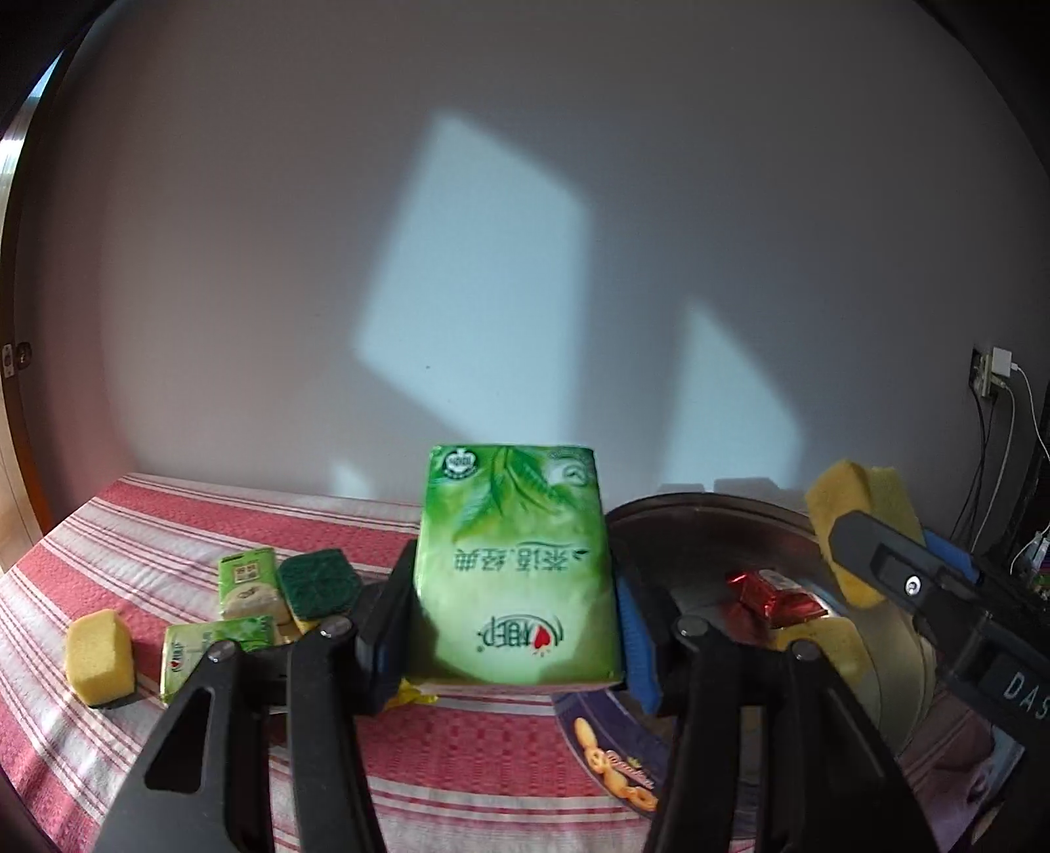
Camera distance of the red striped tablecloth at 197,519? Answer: Around 323 millimeters.
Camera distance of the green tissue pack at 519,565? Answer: Around 96 millimeters.
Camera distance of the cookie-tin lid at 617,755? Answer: Around 133 millimeters.
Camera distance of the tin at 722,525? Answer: Around 317 millimeters.
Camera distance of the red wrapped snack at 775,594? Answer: Around 230 millimeters.
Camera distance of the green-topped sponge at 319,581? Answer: Around 235 millimeters.
